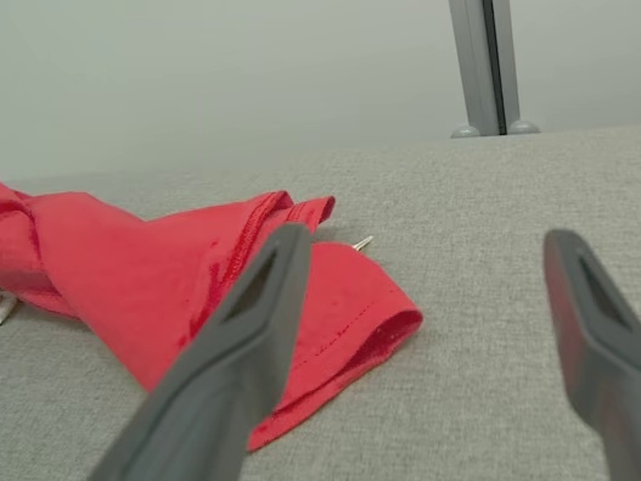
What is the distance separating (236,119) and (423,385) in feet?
2.083

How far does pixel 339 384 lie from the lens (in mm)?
232

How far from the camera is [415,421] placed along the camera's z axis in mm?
212

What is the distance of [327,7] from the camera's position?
0.669 m

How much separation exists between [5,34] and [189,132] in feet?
0.889

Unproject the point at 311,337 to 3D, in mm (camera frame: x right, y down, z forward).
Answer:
(-3, 38, 244)

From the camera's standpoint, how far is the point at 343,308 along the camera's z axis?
24.3 centimetres

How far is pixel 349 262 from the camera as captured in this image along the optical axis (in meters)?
0.254

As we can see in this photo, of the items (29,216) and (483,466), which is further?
(29,216)

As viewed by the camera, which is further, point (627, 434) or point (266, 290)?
point (266, 290)

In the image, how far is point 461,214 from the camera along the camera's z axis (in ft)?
1.023

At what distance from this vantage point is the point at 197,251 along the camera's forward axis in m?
0.284

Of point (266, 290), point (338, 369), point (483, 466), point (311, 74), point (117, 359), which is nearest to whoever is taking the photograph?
point (266, 290)

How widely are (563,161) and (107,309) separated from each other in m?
0.257

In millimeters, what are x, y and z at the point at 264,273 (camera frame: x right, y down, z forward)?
(-8, 5, 97)

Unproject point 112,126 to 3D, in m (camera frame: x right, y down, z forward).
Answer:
(-0.286, -0.162, 0.885)

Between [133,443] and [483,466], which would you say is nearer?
[133,443]

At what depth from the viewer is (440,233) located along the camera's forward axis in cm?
30.2

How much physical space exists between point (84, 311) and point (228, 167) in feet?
0.720

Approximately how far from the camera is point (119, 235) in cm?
29.9

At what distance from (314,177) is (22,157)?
0.728 metres

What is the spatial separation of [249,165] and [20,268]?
0.643 ft

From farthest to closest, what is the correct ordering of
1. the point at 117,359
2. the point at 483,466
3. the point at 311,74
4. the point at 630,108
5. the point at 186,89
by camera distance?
the point at 186,89
the point at 311,74
the point at 630,108
the point at 117,359
the point at 483,466
